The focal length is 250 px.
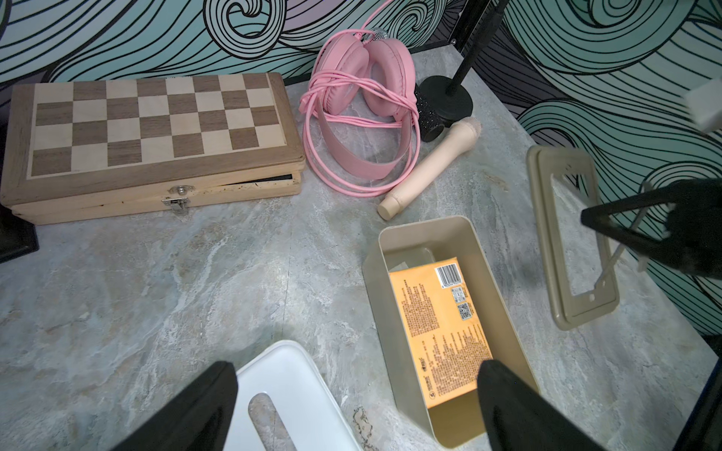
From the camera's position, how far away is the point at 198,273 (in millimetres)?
290

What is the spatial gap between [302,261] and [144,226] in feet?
0.612

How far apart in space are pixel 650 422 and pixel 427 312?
0.358 m

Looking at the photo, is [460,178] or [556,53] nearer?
[460,178]

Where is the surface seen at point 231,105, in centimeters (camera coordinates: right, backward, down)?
(-15.9, -32.2, -14.9)

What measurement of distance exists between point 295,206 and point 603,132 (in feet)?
1.840

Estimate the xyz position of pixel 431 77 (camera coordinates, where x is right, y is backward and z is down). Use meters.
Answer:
(0.141, -0.472, -0.267)

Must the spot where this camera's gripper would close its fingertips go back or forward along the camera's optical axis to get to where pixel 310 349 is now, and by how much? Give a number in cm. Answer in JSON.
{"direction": "forward", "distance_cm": 19.0}

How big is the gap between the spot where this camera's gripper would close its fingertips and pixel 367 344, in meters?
0.217

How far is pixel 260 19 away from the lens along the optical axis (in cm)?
36.0

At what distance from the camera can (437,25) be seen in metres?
0.539

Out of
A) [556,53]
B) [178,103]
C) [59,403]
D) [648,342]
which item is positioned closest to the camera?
[59,403]

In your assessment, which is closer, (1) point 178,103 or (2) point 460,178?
(1) point 178,103

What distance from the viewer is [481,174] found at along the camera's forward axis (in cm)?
43.4

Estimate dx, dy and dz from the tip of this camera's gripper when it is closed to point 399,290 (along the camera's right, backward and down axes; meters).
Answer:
(0.045, -0.170, 0.009)

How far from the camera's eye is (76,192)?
0.249 metres

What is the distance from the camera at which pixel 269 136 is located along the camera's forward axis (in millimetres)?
317

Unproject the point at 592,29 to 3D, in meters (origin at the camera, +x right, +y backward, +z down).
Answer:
(0.391, -0.419, -0.311)

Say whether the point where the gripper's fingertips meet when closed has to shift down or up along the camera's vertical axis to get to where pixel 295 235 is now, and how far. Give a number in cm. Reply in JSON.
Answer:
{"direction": "up", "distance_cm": 4.3}

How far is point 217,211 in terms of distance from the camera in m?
0.320

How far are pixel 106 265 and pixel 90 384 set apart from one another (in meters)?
0.109

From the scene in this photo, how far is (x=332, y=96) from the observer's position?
35.2 centimetres

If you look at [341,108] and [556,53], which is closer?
[341,108]

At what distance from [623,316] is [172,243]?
63.9 centimetres

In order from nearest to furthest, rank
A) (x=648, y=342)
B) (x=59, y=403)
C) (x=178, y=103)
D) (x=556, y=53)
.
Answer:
1. (x=59, y=403)
2. (x=178, y=103)
3. (x=648, y=342)
4. (x=556, y=53)

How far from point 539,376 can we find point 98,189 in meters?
0.546

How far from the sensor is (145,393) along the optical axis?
24.2cm
